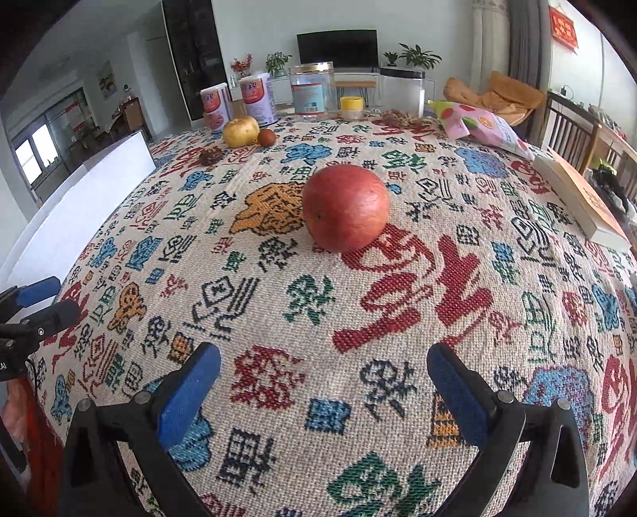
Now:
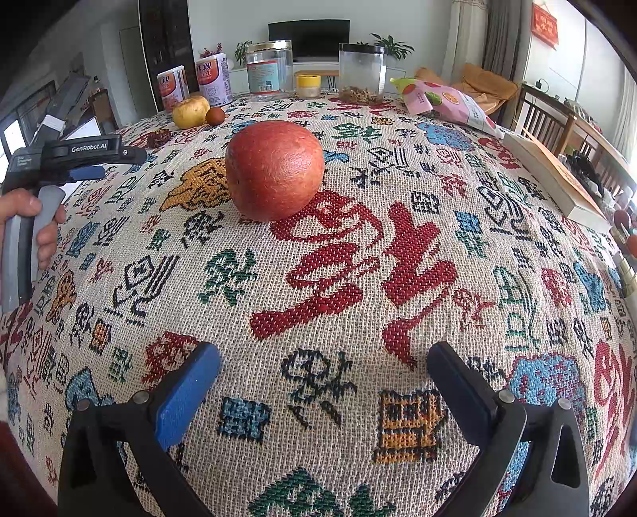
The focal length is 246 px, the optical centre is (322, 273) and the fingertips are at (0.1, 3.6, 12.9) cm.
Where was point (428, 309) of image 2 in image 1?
[470, 328]
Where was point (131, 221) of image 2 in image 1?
[199, 241]
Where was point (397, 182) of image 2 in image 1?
[444, 217]
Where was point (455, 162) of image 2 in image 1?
[491, 191]
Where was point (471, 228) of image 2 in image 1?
[505, 258]
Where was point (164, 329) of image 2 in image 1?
[252, 343]
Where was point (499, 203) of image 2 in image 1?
[529, 233]
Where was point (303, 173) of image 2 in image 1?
[376, 217]
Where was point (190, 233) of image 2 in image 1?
[266, 258]
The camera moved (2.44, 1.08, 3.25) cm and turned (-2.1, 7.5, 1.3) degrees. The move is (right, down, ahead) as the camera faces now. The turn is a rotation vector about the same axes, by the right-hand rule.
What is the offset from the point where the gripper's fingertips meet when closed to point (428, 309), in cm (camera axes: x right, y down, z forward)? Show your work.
Same point in image 1: (470, 328)
Lens distortion: too large to triangulate
Estimated depth ~ 12.3 cm
Right of the camera ~ 5.8 cm
Down from the camera ~ 1.9 cm
From the fingertips = (right, down, depth) - fingertips = (5.8, 1.9, 12.3) - (0.1, 3.6, 12.9) = (5.7, -1.7, -0.6) cm
Between the fingers? no
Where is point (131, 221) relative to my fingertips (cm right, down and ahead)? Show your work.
Same point in image 1: (199, 241)
Lens distortion: too large to triangulate
Estimated depth ~ 17.4 cm
Right of the camera ~ -17.8 cm
Down from the camera ~ -4.9 cm
From the fingertips = (right, down, depth) - fingertips = (-17.8, -4.9, 17.4) - (0.1, 3.6, 12.9) = (-17.9, -8.5, 4.5) cm
Between the fingers? no
